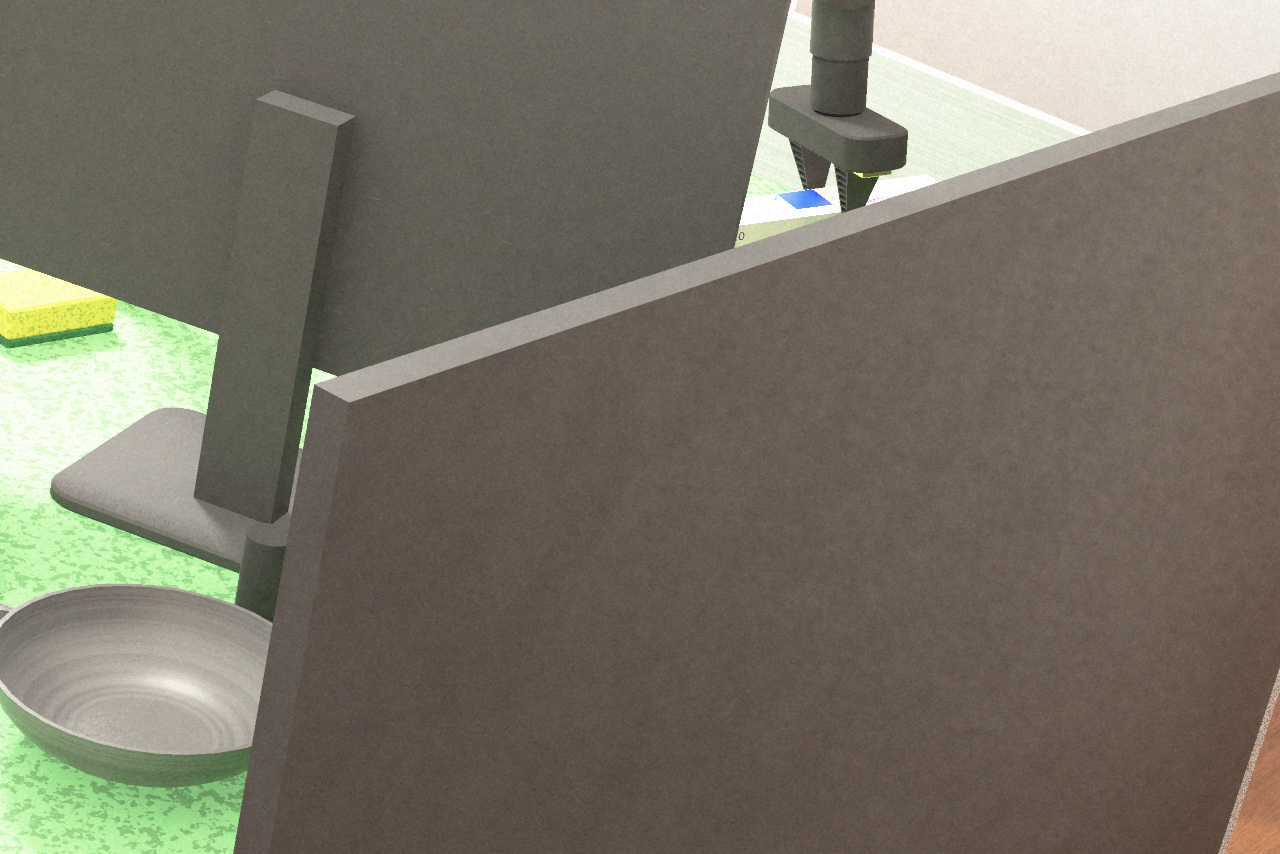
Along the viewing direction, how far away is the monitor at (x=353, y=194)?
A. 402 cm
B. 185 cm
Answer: B
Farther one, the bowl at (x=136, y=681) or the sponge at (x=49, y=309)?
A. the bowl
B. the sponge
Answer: B
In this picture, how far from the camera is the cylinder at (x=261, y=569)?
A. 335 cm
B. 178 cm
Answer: B
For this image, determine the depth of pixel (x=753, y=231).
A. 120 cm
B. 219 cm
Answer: B
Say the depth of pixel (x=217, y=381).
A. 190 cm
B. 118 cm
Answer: A
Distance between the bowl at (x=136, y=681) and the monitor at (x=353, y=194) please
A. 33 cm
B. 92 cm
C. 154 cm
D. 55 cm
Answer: A
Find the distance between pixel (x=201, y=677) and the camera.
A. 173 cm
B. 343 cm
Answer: A
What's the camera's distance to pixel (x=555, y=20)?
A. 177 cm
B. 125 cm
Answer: A
